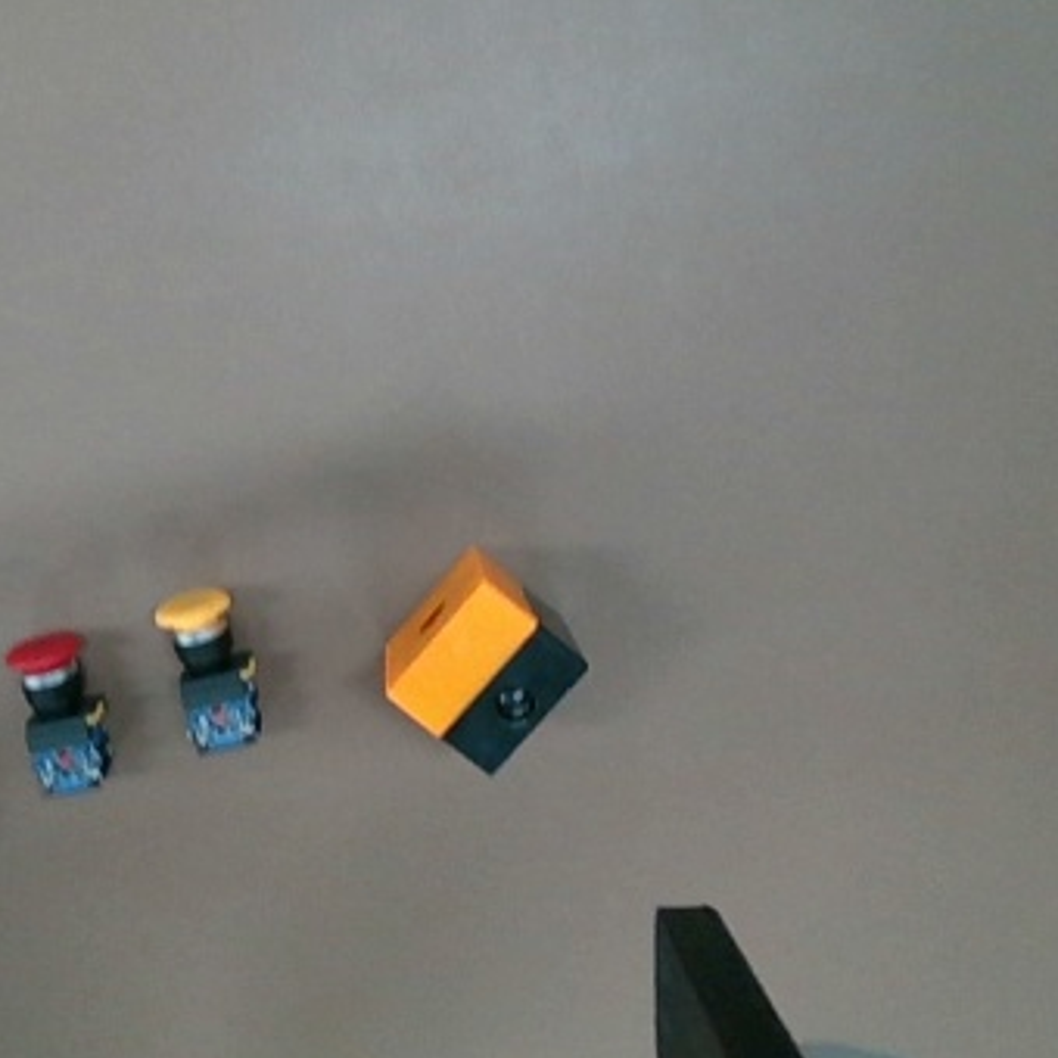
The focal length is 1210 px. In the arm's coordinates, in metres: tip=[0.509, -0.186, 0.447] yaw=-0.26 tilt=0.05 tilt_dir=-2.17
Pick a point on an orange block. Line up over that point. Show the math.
Orange block: pixel (452, 645)
Spot straight below the gripper: (364, 468)
Error right in the picture ≈ 0.041 m
Error up in the picture ≈ -0.071 m
Picture right, in the arm's axes = (cos(yaw), sin(yaw)) = (cos(-0.26), sin(-0.26)) = (0.966, -0.257)
Picture up, in the arm's axes = (-sin(yaw), cos(yaw)) = (0.257, 0.966)
Move = error right × picture right + error up × picture up = 0.041 × (0.966, -0.257) + (-0.071) × (0.257, 0.966) = (0.021, -0.079) m
New position = tip + move = (0.509, -0.186) + (0.021, -0.079) = (0.530, -0.265) m
Distance to move = √(0.021² + (-0.079)²) = 0.082 m
Lined up before the move (within 0.02 m)? 0.082 ≥ 0.02, so no
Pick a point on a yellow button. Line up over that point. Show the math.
Yellow button: pixel (197, 611)
Spot straight below the gripper: (364, 468)
Error right in the picture ≈ -0.083 m
Error up in the picture ≈ -0.066 m
Picture right, in the arm's axes = (cos(yaw), sin(yaw)) = (cos(-0.26), sin(-0.26)) = (0.966, -0.257)
Picture up, in the arm's axes = (-sin(yaw), cos(yaw)) = (0.257, 0.966)
Move = error right × picture right + error up × picture up = -0.083 × (0.966, -0.257) + (-0.066) × (0.257, 0.966) = (-0.097, -0.042) m
New position = tip + move = (0.509, -0.186) + (-0.097, -0.042) = (0.412, -0.228) m
Distance to move = √((-0.097)² + (-0.042)²) = 0.106 m
Lined up before the move (within 0.02 m)? 0.106 ≥ 0.02, so no
